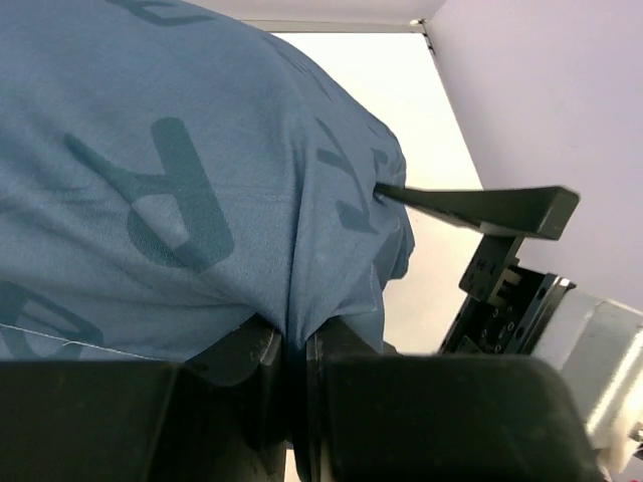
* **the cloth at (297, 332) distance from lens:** 9.9 cm
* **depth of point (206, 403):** 4.9 cm
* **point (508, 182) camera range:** 73.7 cm
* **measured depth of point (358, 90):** 68.9 cm
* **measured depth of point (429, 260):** 65.6 cm
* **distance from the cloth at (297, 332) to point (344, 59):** 69.5 cm
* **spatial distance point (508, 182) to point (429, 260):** 24.1 cm
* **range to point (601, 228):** 61.6 cm
